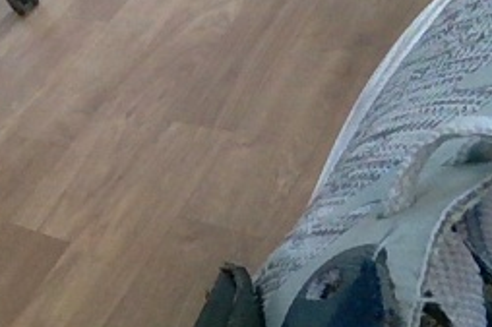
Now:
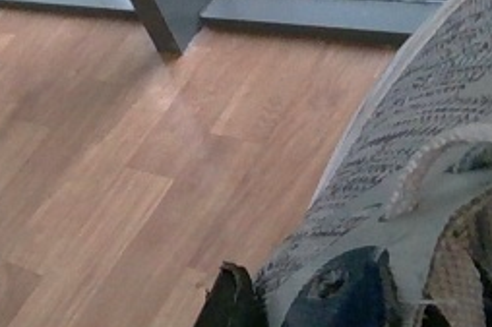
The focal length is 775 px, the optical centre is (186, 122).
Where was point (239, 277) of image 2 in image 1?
on the gripper
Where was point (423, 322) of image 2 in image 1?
on the gripper
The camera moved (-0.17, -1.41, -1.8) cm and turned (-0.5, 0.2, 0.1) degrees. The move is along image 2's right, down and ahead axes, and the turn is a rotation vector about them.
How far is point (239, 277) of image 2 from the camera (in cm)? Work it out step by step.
Same point in image 1: it moves with the camera, so can't triangulate
Estimated depth: about 9.4 cm
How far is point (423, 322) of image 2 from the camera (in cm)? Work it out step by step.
Same point in image 1: it moves with the camera, so can't triangulate
Estimated depth: about 8.4 cm
